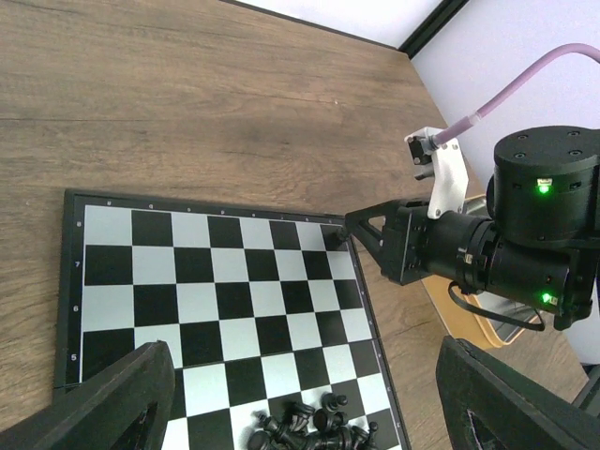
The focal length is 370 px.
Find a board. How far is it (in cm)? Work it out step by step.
Pixel: (257, 302)
Endpoints: (59, 316), (378, 335)
Apparent span = sqrt((378 - 59)**2 + (335 - 316)**2) = 320 px
True span ~ 27.8 cm
Depth = focal length * true span / apparent span = 370 * 27.8 / 320 = 32.1 cm
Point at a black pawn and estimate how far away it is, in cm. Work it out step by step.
Pixel: (332, 402)
Endpoints: (322, 403), (347, 403)
Apparent span = 347 - 322 = 25 px
True span ~ 2.2 cm
Depth = focal length * true span / apparent span = 370 * 2.2 / 25 = 32.6 cm
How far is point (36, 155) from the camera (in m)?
0.291
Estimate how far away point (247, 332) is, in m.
0.303
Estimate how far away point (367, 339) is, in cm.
36.7
